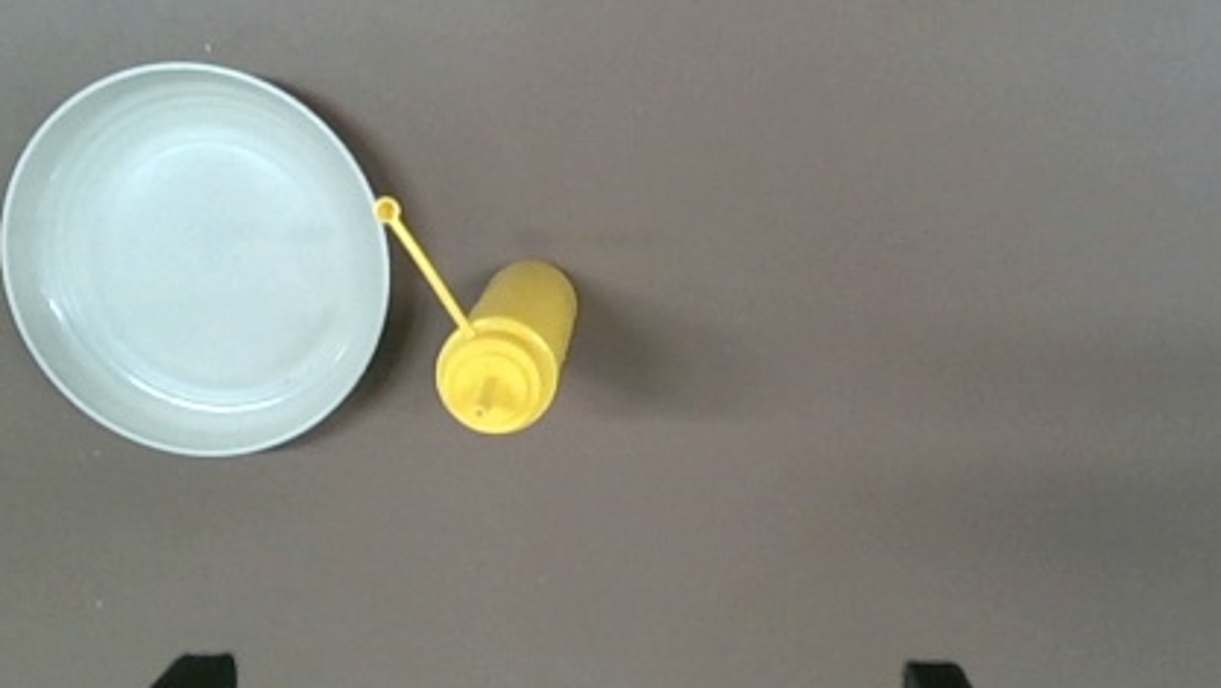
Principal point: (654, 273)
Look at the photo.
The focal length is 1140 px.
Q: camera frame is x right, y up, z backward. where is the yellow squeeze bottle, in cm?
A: (-5.8, -3.2, -43.5)
